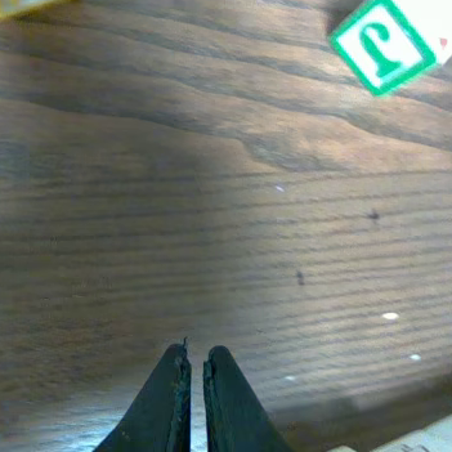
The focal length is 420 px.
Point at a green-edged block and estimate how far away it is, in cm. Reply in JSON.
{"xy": [381, 47], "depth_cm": 14.0}
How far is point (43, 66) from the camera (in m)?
0.12
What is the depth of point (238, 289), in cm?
13.1
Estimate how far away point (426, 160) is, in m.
0.16
